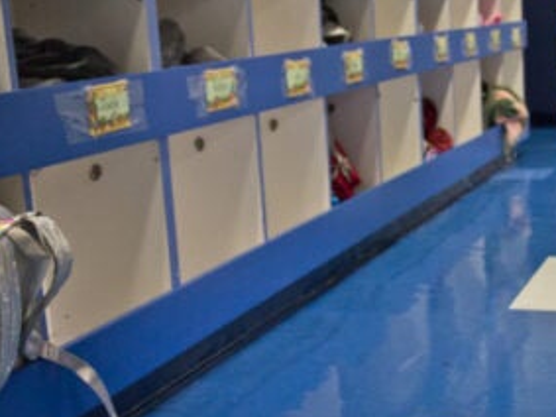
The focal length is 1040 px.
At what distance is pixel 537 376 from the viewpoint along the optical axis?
2.57 m

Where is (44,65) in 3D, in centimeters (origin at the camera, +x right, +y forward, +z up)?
(-55, 261, 34)

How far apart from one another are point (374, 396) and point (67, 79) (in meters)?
1.06

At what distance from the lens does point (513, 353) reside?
276cm

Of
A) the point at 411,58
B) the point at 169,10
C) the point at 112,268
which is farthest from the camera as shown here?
the point at 411,58

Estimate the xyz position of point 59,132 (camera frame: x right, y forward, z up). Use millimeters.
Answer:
(-461, 2321, 161)

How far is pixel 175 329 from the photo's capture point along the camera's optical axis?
2.75 meters

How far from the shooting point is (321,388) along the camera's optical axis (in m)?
2.66

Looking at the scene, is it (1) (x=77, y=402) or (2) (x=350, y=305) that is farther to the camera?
(2) (x=350, y=305)

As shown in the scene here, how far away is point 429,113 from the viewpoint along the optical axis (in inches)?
211

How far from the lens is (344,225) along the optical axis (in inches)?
149

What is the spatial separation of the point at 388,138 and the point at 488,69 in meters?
1.85

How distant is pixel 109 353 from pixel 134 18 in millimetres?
852

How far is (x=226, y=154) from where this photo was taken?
10.7ft

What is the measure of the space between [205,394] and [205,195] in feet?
2.55

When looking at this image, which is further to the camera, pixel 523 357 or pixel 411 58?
pixel 411 58

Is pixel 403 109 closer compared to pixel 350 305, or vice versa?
pixel 350 305

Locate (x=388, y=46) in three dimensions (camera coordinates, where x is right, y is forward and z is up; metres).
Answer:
(0.45, 4.26, 0.67)

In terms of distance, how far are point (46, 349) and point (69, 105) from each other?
1.74 ft

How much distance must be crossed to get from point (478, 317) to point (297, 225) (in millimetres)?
718

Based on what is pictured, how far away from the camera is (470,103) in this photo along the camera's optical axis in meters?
5.60

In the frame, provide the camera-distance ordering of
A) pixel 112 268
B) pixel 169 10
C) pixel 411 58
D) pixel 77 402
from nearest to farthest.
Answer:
1. pixel 77 402
2. pixel 112 268
3. pixel 169 10
4. pixel 411 58

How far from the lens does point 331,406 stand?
2524 millimetres
